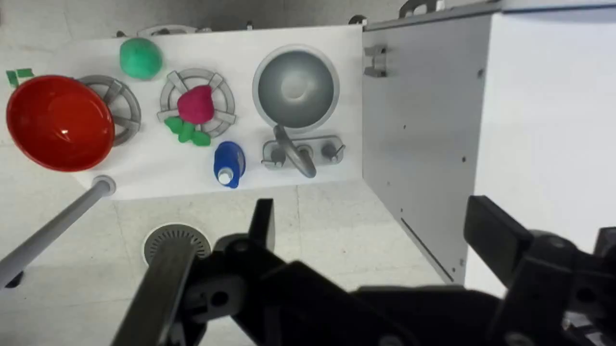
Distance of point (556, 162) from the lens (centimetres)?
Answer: About 33.3 centimetres
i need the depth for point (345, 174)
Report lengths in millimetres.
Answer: About 717 millimetres
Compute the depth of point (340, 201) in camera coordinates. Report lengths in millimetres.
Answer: About 1192 millimetres
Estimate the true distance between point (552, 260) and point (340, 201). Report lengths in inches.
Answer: About 42.8 inches
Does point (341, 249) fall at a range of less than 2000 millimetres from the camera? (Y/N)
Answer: Y
